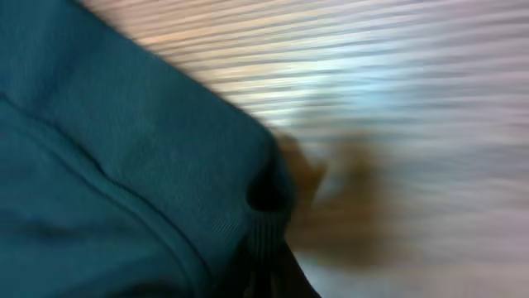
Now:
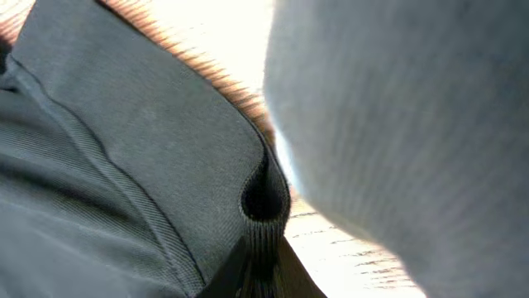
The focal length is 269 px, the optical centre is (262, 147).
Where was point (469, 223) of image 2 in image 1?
out of view
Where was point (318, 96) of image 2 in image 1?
out of view
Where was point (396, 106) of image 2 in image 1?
out of view
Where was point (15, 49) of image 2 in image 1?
out of view
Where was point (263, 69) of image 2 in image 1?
out of view
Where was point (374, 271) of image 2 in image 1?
out of view
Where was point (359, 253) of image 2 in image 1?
out of view
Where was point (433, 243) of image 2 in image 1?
out of view
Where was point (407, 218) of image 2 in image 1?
out of view
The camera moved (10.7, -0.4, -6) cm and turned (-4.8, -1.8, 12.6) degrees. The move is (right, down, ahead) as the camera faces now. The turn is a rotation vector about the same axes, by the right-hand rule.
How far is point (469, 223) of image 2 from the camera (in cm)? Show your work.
Match in image 1: out of view, so can't triangulate
Depth ≈ 11.9 cm
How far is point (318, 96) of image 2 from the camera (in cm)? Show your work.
Match in image 1: out of view, so can't triangulate
Depth ≈ 13.4 cm
